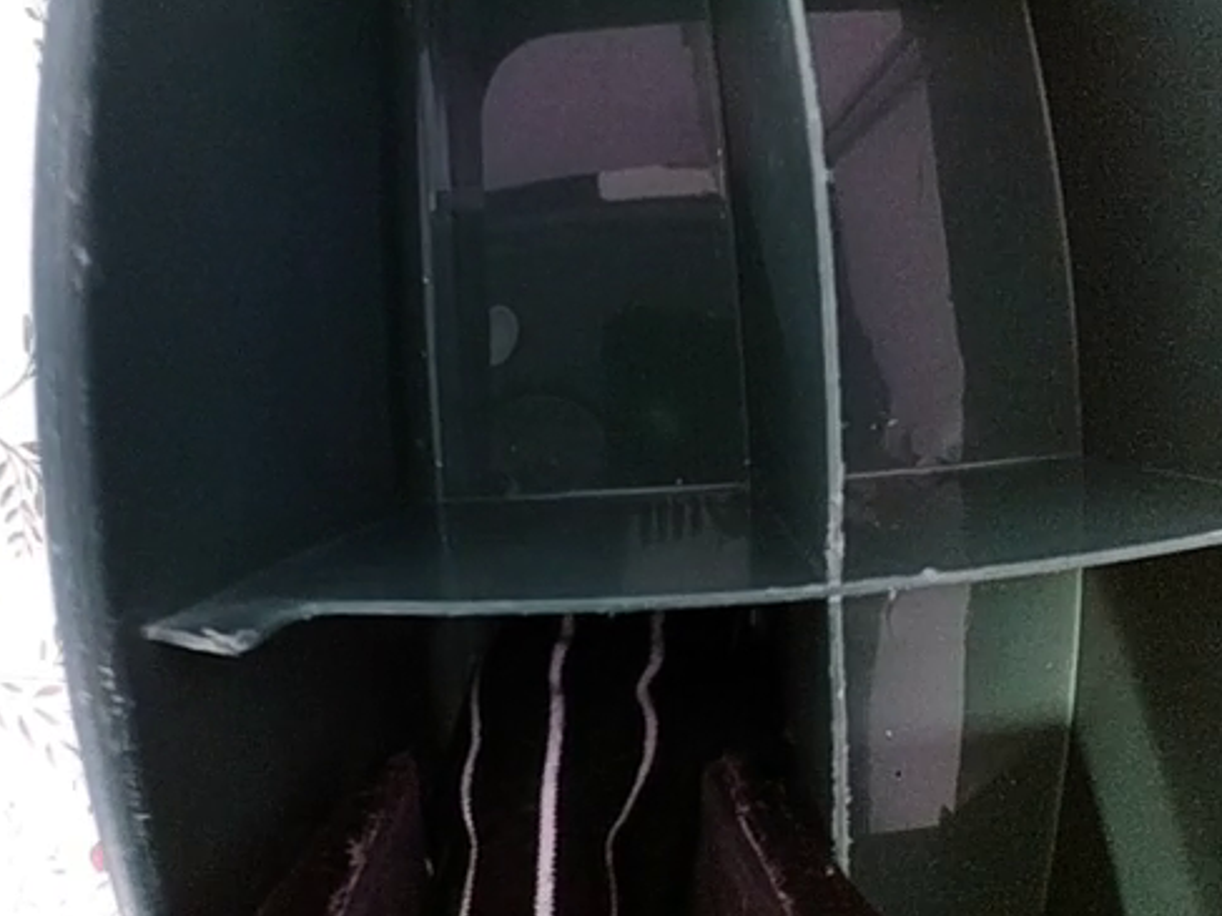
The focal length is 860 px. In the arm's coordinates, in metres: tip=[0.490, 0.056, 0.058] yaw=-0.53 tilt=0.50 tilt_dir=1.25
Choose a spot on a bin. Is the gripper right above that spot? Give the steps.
Bin: at (676, 184)
Going straight down, the gripper lands at: (560, 790)
Offset right in the image ≈ 0.016 m
Offset up in the image ≈ 0.081 m
Image right, in the arm's axes = (cos(yaw), sin(yaw)) = (cos(-0.53), sin(-0.53)) = (0.863, -0.506)
Image up, in the arm's axes = (-sin(yaw), cos(yaw)) = (0.506, 0.863)
Move = offset right × image right + offset up × image up = 0.016 × (0.863, -0.506) + 0.081 × (0.506, 0.863) = (0.055, 0.062) m
New position = tip + move = (0.490, 0.056) + (0.055, 0.062) = (0.545, 0.118) m
Length of the move = √(0.055² + 0.062²) = 0.083 m
Lined up (within 0.02 m)? 0.083 ≥ 0.02, so no
